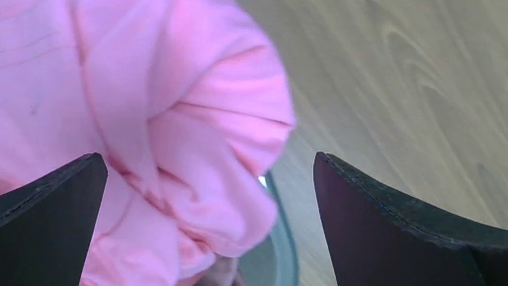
[request] Find: distance between gripper tips and the pink fabric seen at (108, 46).
Options: 0.069 m | 0.116 m | 0.042 m | 0.193 m
[reply] 0.069 m
